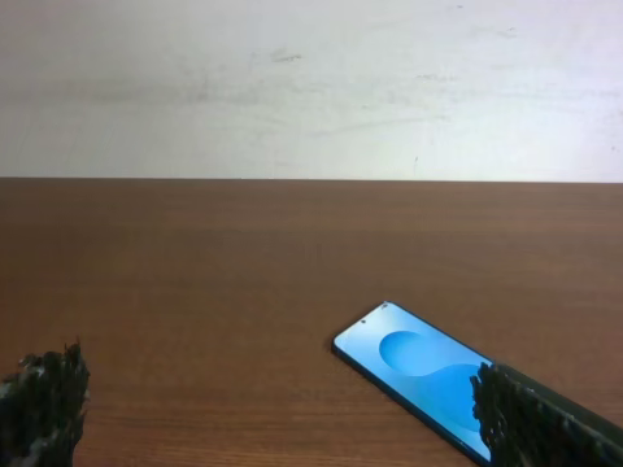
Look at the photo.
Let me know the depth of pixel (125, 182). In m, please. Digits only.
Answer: 0.61
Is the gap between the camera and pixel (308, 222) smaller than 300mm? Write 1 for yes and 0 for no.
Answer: 0
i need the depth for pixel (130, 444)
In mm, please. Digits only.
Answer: 258
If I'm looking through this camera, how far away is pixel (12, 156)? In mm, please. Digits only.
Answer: 614
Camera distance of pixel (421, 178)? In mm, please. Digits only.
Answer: 624
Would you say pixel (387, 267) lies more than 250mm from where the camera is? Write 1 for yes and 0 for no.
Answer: 1
